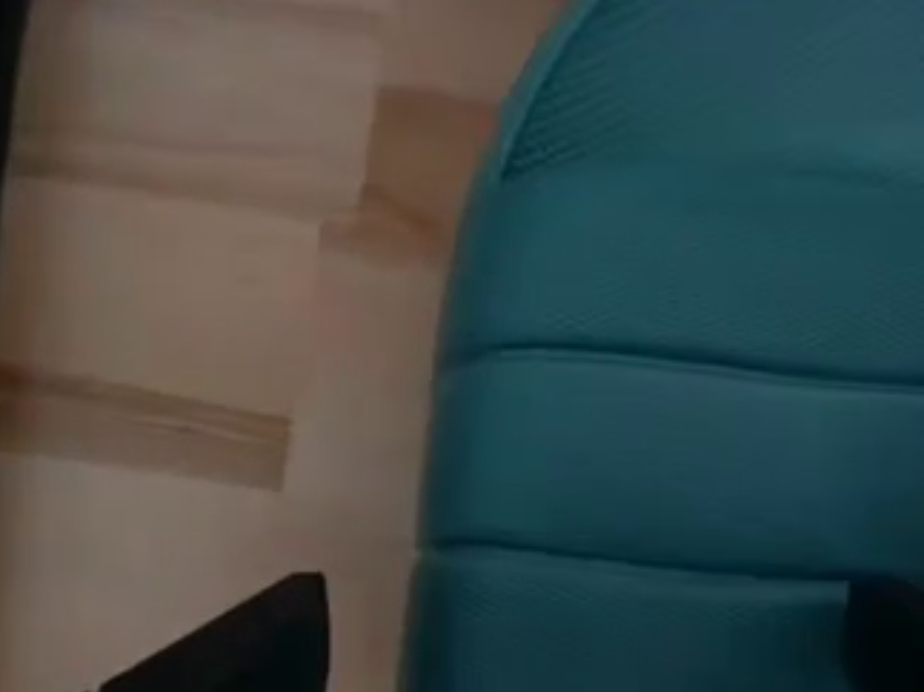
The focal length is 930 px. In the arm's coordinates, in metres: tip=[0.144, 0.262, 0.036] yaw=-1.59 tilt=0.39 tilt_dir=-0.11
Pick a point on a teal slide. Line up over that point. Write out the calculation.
Teal slide: at (833, 356)
Going straight down, the gripper lands at: (592, 626)
Error right in the picture ~ 0.028 m
Error up in the picture ~ 0.032 m
Picture right, in the arm's axes = (cos(yaw), sin(yaw)) = (cos(-1.59), sin(-1.59)) = (-0.019, -1.000)
Picture up, in the arm's axes = (-sin(yaw), cos(yaw)) = (1.000, -0.019)
Move = error right * picture right + error up * picture up = 0.028 * (-0.019, -1.000) + 0.032 * (1.000, -0.019) = (0.031, -0.029) m
Goal = tip + move = (0.144, 0.262) + (0.031, -0.029) = (0.175, 0.233) m
Distance to move = sqrt(0.031**2 + (-0.029)**2) = 0.042 m
Lined up already (within 0.02 m)? 0.042 >= 0.02, so no
